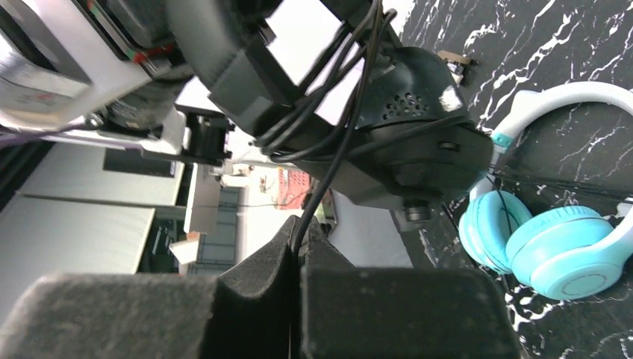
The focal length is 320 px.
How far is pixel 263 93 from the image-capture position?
4.36 inches

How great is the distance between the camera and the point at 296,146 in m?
0.13

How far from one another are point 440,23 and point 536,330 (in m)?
0.50

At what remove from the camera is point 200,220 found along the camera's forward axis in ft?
3.58

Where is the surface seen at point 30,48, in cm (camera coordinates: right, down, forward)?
(-10.2, -4.8, 11.4)

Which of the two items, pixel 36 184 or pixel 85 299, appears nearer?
pixel 85 299

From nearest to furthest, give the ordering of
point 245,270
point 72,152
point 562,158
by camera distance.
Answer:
point 245,270 → point 562,158 → point 72,152

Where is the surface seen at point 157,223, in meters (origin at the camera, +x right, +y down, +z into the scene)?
(-1.561, 0.393, 3.143)

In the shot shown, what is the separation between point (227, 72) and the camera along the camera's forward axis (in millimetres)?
112

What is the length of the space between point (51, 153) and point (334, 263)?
161.37 inches

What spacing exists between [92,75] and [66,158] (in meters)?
3.92

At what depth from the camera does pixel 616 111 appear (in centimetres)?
29.6

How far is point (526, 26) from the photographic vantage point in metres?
0.40

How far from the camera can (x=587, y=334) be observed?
0.30 meters

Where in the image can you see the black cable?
(329, 176)

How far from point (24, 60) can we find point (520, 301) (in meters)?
0.46

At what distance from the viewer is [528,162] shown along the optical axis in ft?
1.24

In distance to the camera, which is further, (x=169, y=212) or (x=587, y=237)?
(x=169, y=212)
